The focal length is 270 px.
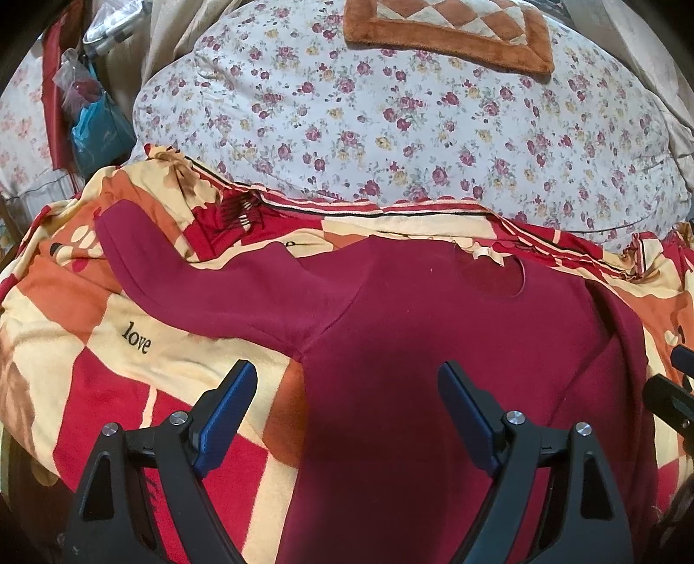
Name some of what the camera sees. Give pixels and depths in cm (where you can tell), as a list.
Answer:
- patterned blanket (143, 342): 23.0 cm
- dark red long-sleeved shirt (433, 347): 20.1 cm
- orange checked mat (451, 31)
- big floral quilt (412, 113): 34.8 cm

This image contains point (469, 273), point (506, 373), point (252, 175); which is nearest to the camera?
point (506, 373)

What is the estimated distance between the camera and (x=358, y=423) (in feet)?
0.523

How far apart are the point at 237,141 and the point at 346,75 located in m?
0.229

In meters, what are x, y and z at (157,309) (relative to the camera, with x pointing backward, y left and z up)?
(-0.213, 0.186, -0.018)

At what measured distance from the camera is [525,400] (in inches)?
6.32

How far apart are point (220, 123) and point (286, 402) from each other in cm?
50.3

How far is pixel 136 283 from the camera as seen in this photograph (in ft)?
0.758

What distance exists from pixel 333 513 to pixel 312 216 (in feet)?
1.237

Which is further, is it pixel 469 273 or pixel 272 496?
pixel 469 273

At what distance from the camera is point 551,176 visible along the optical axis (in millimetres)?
335

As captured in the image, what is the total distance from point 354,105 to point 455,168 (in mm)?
198

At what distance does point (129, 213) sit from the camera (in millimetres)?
276

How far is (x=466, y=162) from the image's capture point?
1.178 feet

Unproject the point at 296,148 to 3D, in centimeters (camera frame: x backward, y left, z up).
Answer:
(-39.6, 8.5, 23.8)

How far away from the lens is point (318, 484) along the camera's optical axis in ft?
0.436

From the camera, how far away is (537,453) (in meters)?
0.050

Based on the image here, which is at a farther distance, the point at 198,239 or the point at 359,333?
the point at 198,239
